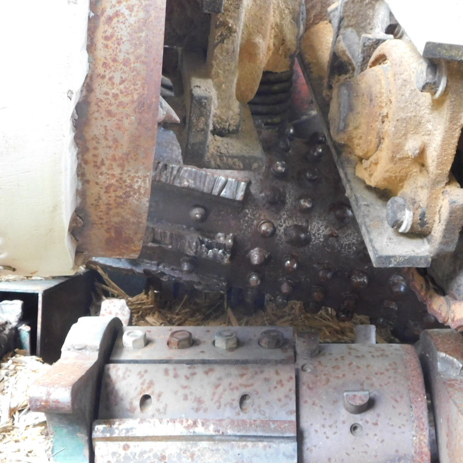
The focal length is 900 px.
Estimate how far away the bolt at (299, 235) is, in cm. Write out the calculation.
Edges: (284, 236), (311, 236)
Physical span ≈ 3.7 cm
Span in pixels = 311 - 284 = 27 px
Depth = focal length · physical span / span in pixels = 900 · 3.7 / 27 = 123.3 cm
